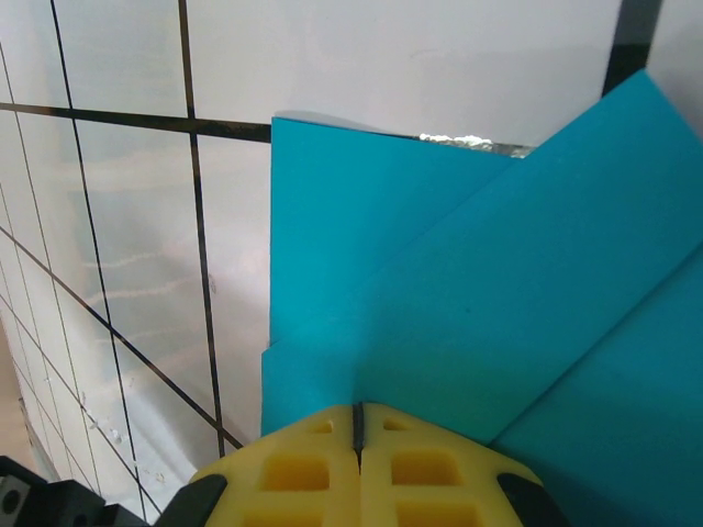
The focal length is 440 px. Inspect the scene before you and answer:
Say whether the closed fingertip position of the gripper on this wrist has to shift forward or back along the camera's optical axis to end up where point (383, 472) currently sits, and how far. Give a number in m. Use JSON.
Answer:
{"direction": "back", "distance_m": 0.029}

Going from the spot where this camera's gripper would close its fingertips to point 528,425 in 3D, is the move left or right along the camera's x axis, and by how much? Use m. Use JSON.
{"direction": "right", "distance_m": 0.026}

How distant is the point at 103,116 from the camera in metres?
0.155

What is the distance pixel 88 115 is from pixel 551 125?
0.570 feet

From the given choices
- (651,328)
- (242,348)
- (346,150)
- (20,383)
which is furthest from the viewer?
(20,383)

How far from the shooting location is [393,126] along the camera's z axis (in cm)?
7.2

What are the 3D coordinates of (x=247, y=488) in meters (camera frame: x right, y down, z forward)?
(-0.015, 0.031, 0.061)

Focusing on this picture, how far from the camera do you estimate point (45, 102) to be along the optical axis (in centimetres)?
20.0

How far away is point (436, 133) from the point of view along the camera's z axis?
67 mm

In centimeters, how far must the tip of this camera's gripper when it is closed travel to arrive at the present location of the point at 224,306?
5.6

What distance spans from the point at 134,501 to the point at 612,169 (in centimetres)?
31.3

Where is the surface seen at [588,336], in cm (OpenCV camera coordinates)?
(3.2, 0.9, 5.7)

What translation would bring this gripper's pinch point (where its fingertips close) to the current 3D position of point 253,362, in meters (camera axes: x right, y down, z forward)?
(-0.030, -0.008, 0.030)

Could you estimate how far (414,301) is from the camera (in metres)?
0.076

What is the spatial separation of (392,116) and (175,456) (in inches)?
7.17

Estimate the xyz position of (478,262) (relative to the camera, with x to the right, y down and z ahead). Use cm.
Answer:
(1.9, -0.1, 6.6)

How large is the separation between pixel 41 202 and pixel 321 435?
25.5cm

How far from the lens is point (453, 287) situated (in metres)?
0.070

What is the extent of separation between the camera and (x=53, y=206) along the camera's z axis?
9.23 inches

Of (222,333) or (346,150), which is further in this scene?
(222,333)

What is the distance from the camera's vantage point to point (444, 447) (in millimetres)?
70

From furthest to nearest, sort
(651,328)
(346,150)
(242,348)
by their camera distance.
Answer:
(242,348), (346,150), (651,328)

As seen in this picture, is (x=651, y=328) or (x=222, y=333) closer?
(x=651, y=328)

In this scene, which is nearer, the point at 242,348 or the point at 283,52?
the point at 283,52

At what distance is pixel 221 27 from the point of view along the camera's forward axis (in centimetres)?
9.7

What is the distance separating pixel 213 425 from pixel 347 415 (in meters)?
0.090

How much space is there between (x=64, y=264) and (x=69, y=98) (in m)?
0.109
